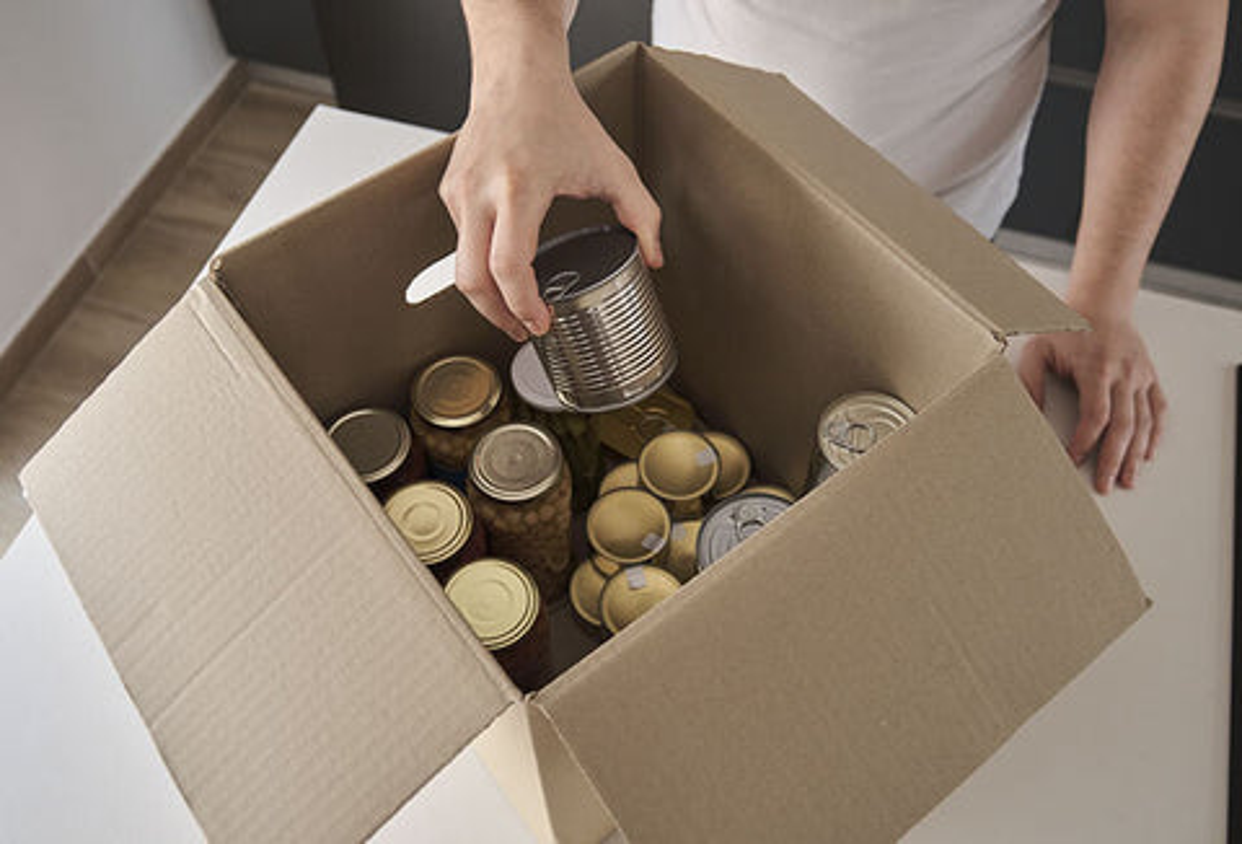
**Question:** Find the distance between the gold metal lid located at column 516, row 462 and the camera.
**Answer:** Maybe 96.2 cm.

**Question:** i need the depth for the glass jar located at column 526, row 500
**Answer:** The glass jar located at column 526, row 500 sits about 95.2 cm away.

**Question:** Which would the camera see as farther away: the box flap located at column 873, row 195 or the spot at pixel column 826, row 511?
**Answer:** the box flap located at column 873, row 195

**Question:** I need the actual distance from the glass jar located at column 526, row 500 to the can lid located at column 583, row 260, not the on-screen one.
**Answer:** 16.2 cm

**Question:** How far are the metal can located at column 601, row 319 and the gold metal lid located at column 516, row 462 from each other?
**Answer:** 11.5 cm or so.

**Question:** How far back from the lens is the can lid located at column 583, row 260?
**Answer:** Estimated at 96.1 cm.

